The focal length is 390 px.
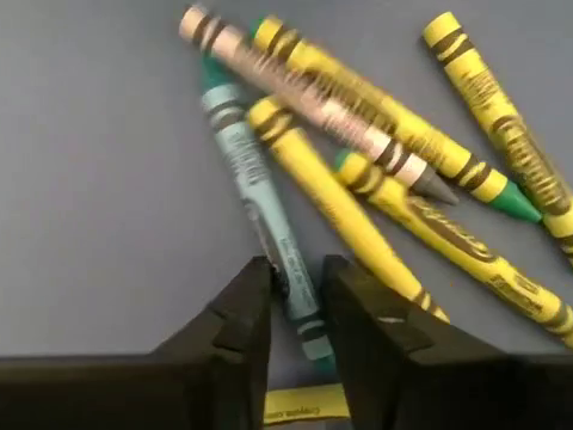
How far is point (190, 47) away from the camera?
0.102 meters

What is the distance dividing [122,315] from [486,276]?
9.2 centimetres

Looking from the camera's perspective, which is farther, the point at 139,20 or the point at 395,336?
the point at 139,20

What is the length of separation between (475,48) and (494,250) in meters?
0.052

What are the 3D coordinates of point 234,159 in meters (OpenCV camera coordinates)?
(-0.013, -0.014, 0.096)

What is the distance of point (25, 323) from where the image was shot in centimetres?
10.0

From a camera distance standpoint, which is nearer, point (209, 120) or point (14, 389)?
point (14, 389)

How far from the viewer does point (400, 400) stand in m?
0.064

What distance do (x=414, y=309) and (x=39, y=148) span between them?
0.102 metres

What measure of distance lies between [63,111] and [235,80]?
4.8 cm

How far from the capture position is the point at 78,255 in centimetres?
10.1

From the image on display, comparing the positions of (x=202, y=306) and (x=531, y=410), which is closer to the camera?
(x=531, y=410)

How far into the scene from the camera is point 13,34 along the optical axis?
0.333 feet

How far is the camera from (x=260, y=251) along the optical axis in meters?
0.102

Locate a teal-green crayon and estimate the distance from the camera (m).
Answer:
[253,179], 0.096 m

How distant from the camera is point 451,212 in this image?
0.102m

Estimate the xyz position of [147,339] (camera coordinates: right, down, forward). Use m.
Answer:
(-0.037, 0.033, 0.101)

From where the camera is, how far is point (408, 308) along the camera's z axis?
0.246ft
